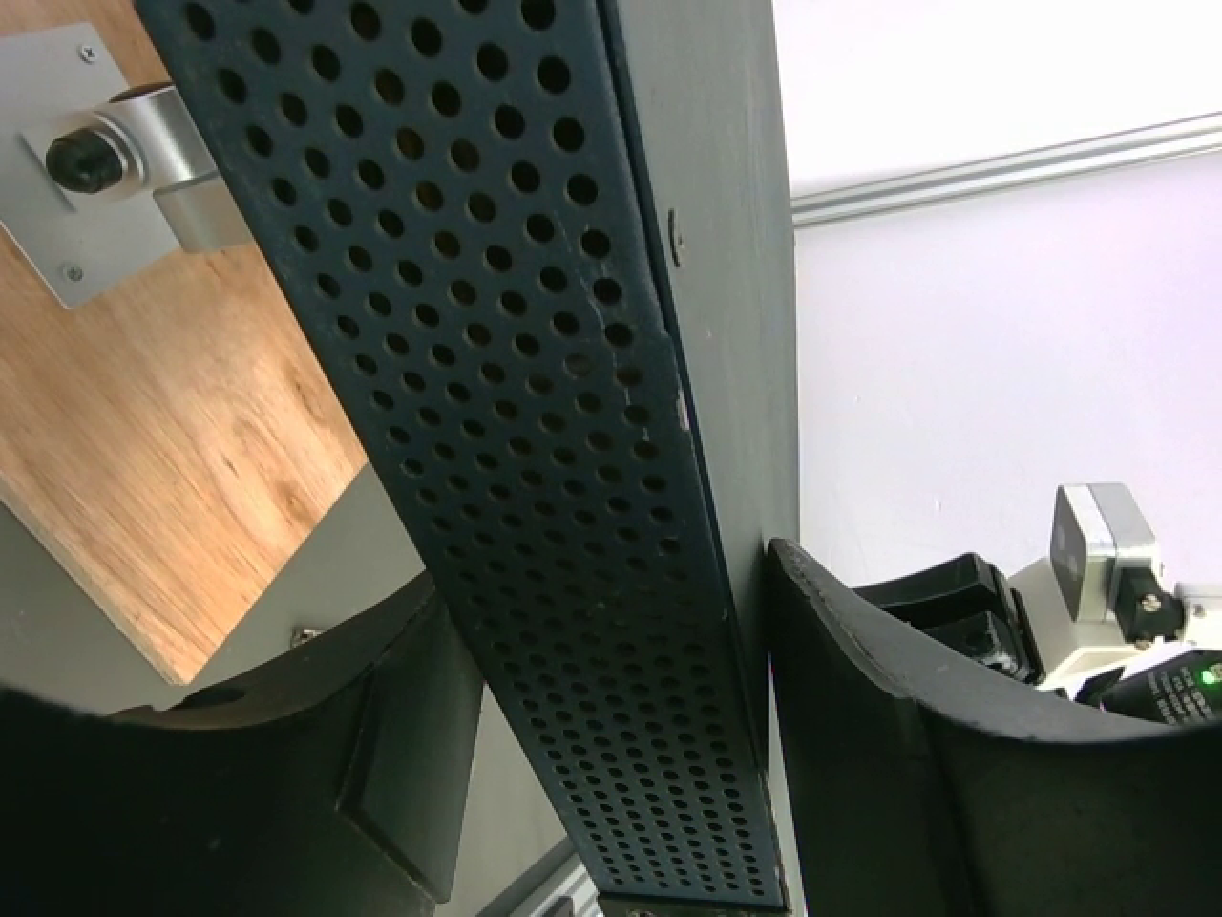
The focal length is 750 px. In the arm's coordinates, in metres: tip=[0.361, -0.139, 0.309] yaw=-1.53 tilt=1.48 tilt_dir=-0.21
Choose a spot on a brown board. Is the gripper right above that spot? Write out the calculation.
Brown board: at (180, 444)
Where the gripper would land: left of the picture
Gap right in the picture ≈ 0.094 m
Gap up in the picture ≈ 0.114 m
Picture right, in the arm's axes = (cos(yaw), sin(yaw)) = (cos(-1.53), sin(-1.53)) = (0.041, -0.999)
Picture up, in the arm's axes = (-sin(yaw), cos(yaw)) = (0.999, 0.041)
Move = gap right × picture right + gap up × picture up = 0.094 × (0.041, -0.999) + 0.114 × (0.999, 0.041) = (0.118, -0.089) m
New position = tip + move = (0.361, -0.139) + (0.118, -0.089) = (0.479, -0.228) m
Distance to move = √(0.118² + (-0.089)²) = 0.148 m
Lined up (within 0.02 m)? 0.148 ≥ 0.02, so no
